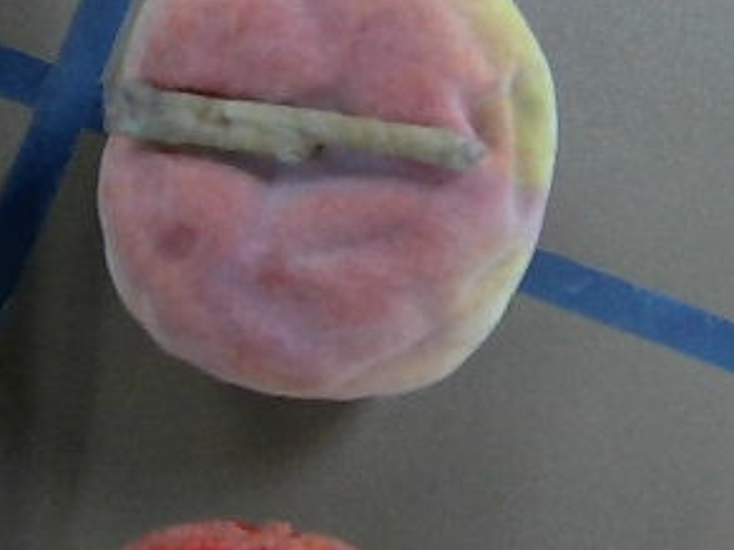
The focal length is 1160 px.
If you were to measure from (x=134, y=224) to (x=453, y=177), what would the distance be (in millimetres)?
48

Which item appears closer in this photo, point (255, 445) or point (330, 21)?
point (330, 21)

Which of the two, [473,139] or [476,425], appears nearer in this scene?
[473,139]

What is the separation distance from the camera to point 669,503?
0.783ft

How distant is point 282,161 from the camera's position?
17.0cm

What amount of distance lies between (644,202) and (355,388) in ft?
0.305

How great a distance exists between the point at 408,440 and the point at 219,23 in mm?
97

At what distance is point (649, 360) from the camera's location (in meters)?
0.241

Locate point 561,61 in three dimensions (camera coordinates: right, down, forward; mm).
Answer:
(40, -44, 245)

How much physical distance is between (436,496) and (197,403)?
49mm

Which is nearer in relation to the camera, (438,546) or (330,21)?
(330,21)

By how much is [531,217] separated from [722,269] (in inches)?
3.19

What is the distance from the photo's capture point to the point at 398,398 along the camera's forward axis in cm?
23.1

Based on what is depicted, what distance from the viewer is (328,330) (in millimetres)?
173

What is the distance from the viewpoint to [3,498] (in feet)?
0.703

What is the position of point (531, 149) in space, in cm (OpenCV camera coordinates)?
(2.4, -1.9, 17.7)

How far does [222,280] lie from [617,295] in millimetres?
100

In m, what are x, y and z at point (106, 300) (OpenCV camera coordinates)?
(-0.050, 0.005, 0.222)

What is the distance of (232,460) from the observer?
0.223 metres

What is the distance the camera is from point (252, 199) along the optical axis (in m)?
0.170

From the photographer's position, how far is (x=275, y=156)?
16.9 cm
